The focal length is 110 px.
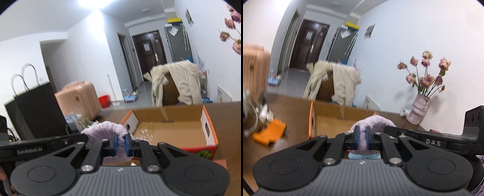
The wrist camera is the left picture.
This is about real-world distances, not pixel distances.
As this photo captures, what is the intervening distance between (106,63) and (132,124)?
2625mm

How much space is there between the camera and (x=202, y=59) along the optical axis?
1.46 m

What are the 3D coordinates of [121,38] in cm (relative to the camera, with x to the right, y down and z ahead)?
(2.7, -250.7, 345.3)

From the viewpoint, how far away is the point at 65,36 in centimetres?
272.7

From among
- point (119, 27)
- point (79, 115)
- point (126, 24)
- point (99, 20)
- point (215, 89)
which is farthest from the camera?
point (126, 24)

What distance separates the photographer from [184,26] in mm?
1881

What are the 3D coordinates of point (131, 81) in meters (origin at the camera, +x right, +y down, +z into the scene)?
(0.344, -0.948, 3.798)

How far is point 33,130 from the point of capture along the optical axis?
0.33m

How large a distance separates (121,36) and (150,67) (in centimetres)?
174.6

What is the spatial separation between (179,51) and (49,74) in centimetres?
464.4

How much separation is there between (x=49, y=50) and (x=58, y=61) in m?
0.73

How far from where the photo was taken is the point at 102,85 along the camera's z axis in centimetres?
308.5

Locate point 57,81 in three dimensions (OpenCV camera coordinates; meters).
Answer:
(-2.461, -1.072, 3.747)

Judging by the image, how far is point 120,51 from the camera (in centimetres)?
309.0

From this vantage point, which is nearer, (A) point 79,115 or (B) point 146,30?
(A) point 79,115

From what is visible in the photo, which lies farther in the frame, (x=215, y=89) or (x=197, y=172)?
(x=215, y=89)

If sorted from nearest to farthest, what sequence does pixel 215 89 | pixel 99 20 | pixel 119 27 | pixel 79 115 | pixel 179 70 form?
pixel 79 115 < pixel 179 70 < pixel 215 89 < pixel 99 20 < pixel 119 27

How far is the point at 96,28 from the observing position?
2.34m

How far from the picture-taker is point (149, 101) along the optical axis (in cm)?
271.8

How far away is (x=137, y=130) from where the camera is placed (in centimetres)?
48.4

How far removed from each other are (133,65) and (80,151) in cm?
430.8

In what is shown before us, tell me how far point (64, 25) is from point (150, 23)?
3251 mm

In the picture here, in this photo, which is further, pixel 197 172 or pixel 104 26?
pixel 104 26
